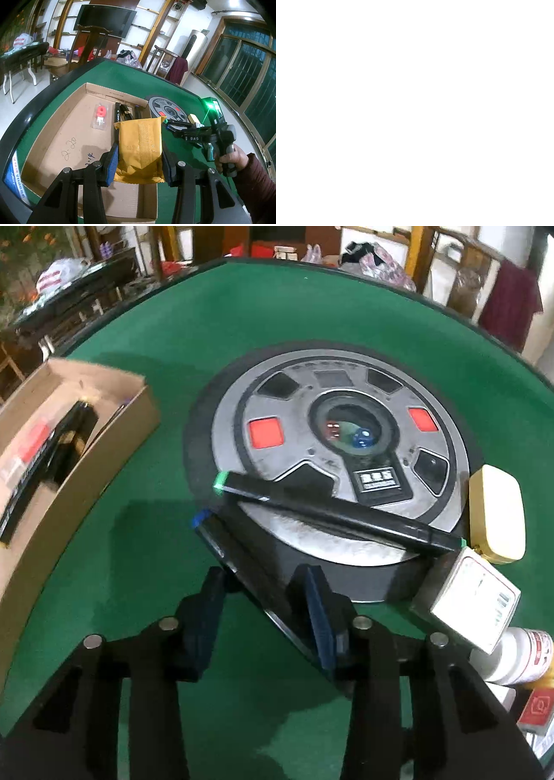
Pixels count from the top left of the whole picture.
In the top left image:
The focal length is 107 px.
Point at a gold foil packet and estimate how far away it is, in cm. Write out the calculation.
Location: (138, 138)
Edges: (118, 150), (162, 150)
Size in the image = 162 - 118 = 44 px
Real size ≈ 4.2 cm
Distance = focal length · real size / size in the image = 107 · 4.2 / 44 = 10.2 cm
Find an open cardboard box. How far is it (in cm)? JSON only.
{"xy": [69, 138], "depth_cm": 17.3}
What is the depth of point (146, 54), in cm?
191.6
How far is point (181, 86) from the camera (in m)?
2.03
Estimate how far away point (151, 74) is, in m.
0.70
